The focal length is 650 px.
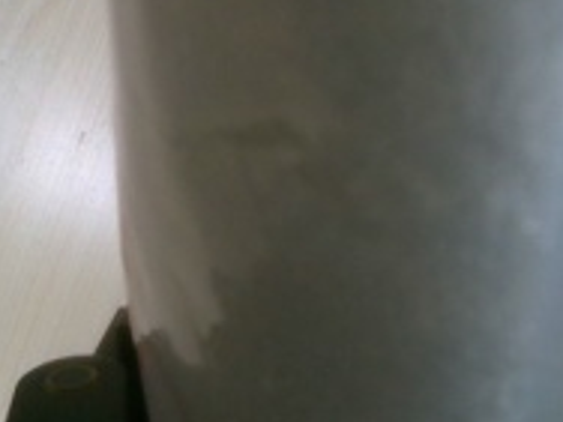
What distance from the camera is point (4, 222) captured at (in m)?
0.29

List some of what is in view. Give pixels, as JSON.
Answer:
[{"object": "bag", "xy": [498, 208]}]

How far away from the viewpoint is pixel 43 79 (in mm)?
281

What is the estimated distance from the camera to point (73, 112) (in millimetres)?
318

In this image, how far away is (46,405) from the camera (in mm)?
71

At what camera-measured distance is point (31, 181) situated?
0.984 feet

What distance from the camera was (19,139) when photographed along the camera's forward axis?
0.914ft

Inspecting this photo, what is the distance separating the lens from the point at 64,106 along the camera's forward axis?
30.7 cm
